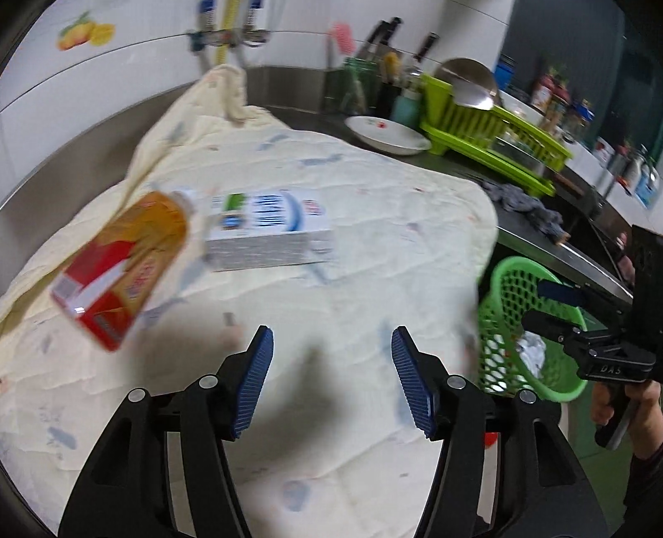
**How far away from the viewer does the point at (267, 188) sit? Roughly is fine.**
31cm

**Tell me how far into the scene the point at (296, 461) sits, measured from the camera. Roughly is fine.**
13cm

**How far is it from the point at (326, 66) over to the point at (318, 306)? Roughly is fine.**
66cm

